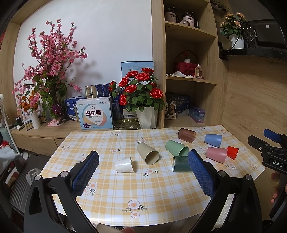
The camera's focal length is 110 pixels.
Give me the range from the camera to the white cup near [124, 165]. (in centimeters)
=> 39.2cm
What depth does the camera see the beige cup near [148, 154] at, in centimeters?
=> 43.0cm
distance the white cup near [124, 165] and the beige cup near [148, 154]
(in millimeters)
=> 105mm
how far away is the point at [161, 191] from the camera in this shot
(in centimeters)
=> 32.4cm
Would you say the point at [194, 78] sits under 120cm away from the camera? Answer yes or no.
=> yes
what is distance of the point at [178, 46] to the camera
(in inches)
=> 32.7in
